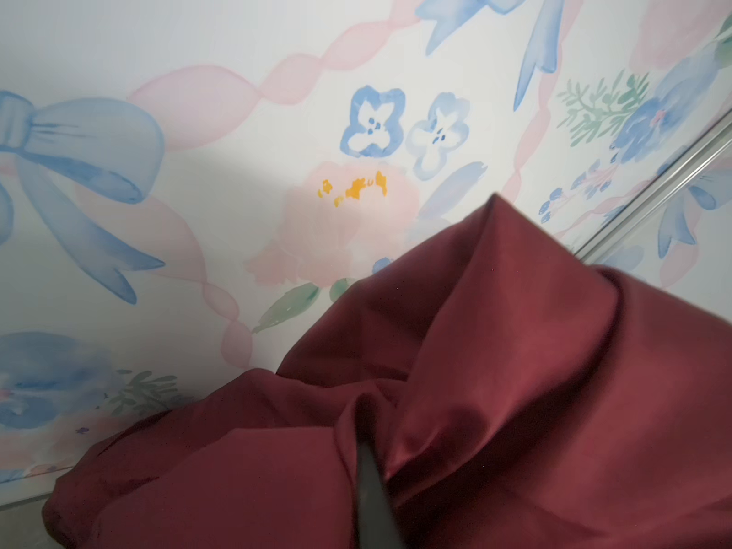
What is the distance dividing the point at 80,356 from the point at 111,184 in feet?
0.550

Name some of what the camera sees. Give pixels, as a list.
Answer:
- cloth [514, 380]

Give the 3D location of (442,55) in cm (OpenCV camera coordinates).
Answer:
(5.8, -15.9, 24.5)

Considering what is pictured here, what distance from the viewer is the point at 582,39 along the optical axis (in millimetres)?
301

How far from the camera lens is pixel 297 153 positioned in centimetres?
24.0

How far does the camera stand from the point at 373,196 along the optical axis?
12.03 inches

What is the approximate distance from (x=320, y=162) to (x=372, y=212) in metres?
0.084

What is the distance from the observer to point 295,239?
295 millimetres

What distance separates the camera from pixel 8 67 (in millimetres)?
142

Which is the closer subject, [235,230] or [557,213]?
[235,230]

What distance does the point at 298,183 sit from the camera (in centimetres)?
25.7

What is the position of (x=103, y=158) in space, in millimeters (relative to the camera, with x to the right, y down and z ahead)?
(-160, -66, 181)

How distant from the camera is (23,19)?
13.5 cm

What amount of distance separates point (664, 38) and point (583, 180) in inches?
6.50

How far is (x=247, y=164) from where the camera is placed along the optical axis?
0.743 feet

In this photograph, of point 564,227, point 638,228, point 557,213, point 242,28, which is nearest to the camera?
point 242,28

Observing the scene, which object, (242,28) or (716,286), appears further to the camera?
(716,286)

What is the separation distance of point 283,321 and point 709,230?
27.95 inches
